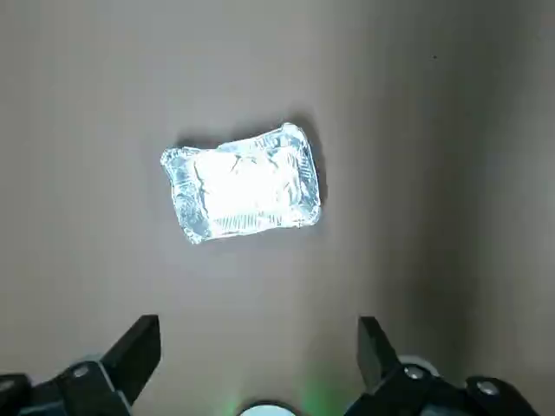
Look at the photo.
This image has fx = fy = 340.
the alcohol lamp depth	no alcohol lamp in this image
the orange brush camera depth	no orange brush in this image
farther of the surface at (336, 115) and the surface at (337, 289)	the surface at (337, 289)
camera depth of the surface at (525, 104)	0.502 meters
